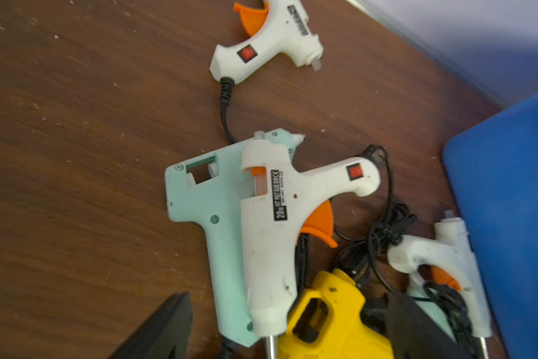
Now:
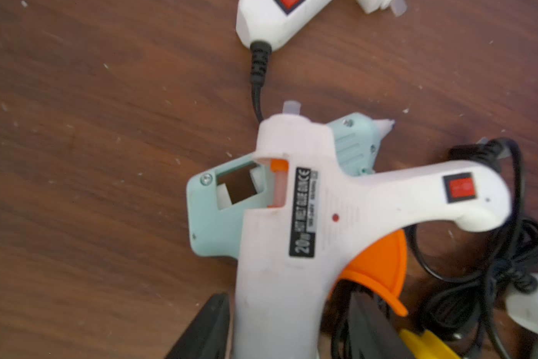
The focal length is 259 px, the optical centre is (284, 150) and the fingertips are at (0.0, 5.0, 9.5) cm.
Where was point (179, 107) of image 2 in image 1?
[167, 116]
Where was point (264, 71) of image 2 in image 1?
[229, 97]
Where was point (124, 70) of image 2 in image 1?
[128, 88]
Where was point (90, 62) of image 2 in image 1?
[103, 80]
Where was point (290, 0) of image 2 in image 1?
[247, 54]
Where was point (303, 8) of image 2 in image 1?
[256, 60]
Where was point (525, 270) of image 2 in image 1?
[395, 231]
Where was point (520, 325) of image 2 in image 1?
[397, 270]
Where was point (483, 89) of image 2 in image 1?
[372, 120]
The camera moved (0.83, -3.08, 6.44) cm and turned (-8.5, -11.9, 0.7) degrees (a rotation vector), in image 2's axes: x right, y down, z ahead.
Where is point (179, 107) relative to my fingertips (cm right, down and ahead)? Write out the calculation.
In image 1: (167, 116)
Lens distortion: small
Without the rotation = (167, 116) rotated by (8.5, 11.9, -0.7) degrees = (224, 81)
Parallax in x = 224 - 179 = 45 px
Pixels from centre = 224 - 284 = -60 px
Depth = (focal length × move right - pixels from centre × move ahead) / parallax = (259 × 0.83 - (-60) × 6.44) / 45 = (214.97 - (-386.4)) / 45 = 601.37 / 45 = 13.4 cm
Right of the camera = (x - centre x) × depth / focal length = (179 - 284) × 13.4 / 259 = -5.4 cm
Down from the camera = (y - centre y) × depth / focal length = (107 - 150) × 13.4 / 259 = -2.2 cm
Offset = (right, down, depth) - fingertips = (-5.4, -2.2, 13.4) - (0.0, 5.0, 9.5) = (-5.4, -7.2, 3.9) cm
Would the fingertips close on that exact spot? no
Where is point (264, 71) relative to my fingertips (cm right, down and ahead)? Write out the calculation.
In image 1: (229, 97)
Lens distortion: small
Without the rotation = (229, 97) rotated by (8.5, 11.9, -0.7) degrees = (282, 57)
Parallax in x = 282 - 264 = 18 px
Pixels from centre = 282 - 284 = -2 px
Depth = (focal length × move right - pixels from centre × move ahead) / parallax = (259 × 0.83 - (-2) × 6.44) / 18 = (214.97 - (-12.88)) / 18 = 227.85 / 18 = 12.7 cm
Right of the camera ≈ -1.0 cm
Down from the camera ≈ -3.6 cm
Offset = (right, down, depth) - fingertips = (-1.0, -3.6, 12.7) - (0.0, 5.0, 9.5) = (-1.0, -8.6, 3.2) cm
Would the fingertips close on that exact spot? no
